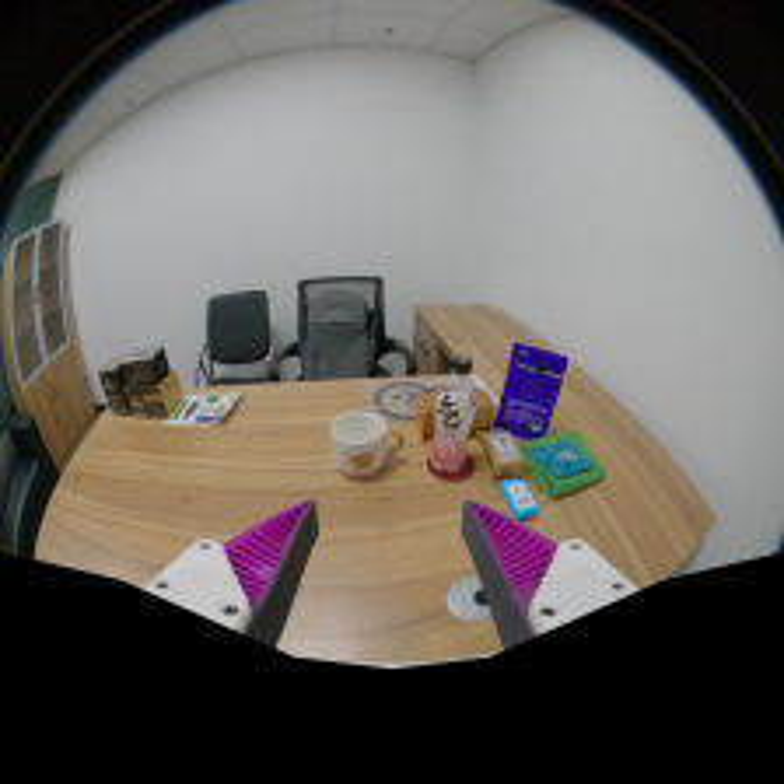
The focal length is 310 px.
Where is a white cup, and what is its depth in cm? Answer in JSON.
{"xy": [362, 446], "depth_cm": 46.8}
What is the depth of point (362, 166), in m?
1.398
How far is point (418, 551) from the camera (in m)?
0.391
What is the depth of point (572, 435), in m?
0.579
